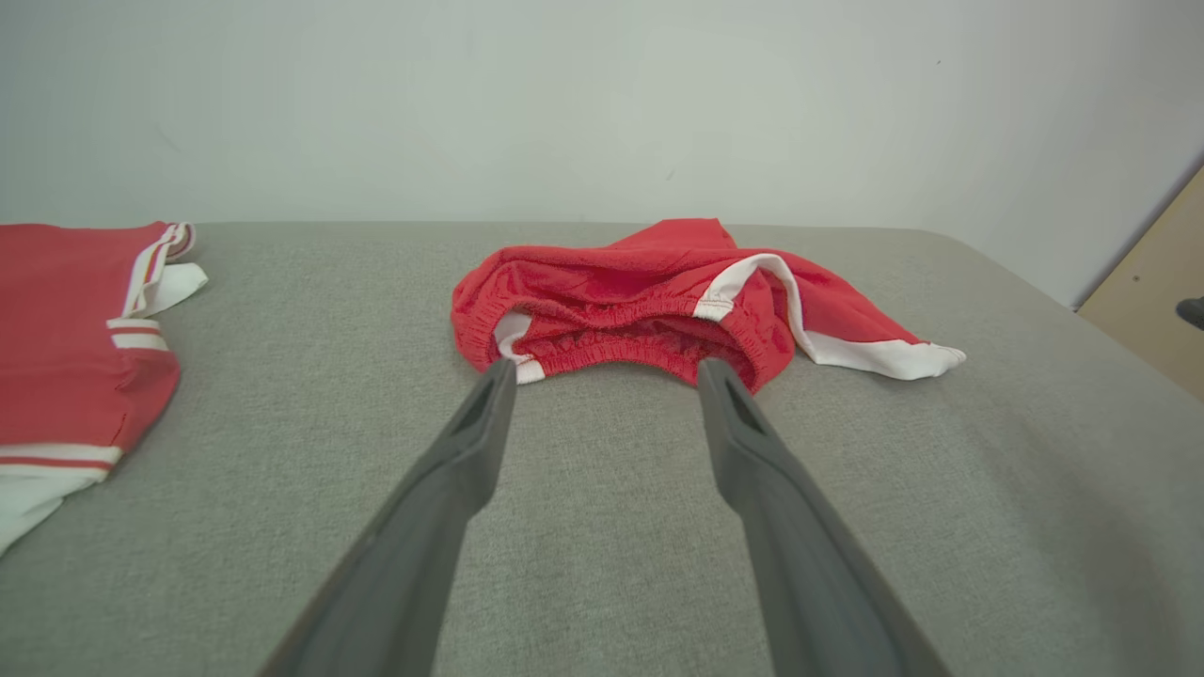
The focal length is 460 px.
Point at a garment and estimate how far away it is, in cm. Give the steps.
Position in the image: (666, 299)
Edges: (453, 295), (879, 310)
Size in the image = √((879 - 453)² + (310 - 295)²) = 426 px
Actual size ≈ 28.1 cm
Distance from the camera = focal length · actual size / size in the image = 460 · 28.1 / 426 = 30.3 cm
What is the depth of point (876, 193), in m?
0.756
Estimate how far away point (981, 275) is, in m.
0.534
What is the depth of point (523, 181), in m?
0.585
